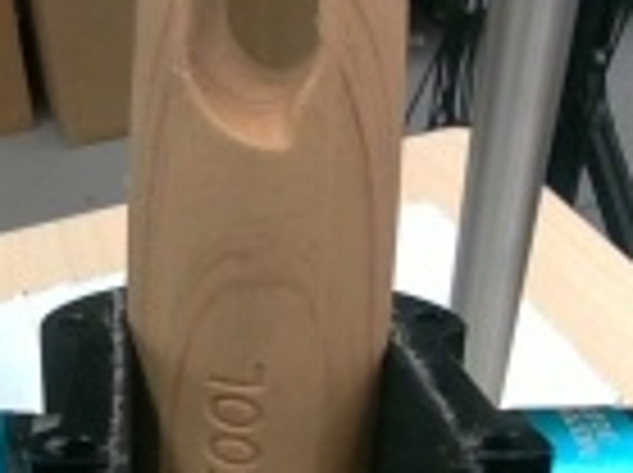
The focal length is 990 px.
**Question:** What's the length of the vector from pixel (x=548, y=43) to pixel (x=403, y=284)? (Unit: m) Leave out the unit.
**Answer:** 0.349

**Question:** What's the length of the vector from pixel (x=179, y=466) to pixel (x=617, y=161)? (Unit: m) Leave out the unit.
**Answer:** 1.439

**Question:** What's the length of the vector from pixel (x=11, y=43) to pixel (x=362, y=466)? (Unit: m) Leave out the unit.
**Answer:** 1.961

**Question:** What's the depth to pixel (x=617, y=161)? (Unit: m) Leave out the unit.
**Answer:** 1.465

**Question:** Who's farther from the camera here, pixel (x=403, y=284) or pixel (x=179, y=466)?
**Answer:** pixel (x=403, y=284)

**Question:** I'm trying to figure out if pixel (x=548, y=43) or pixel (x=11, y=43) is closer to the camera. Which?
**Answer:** pixel (x=548, y=43)

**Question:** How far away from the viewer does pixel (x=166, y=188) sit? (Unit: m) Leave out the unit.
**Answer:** 0.085

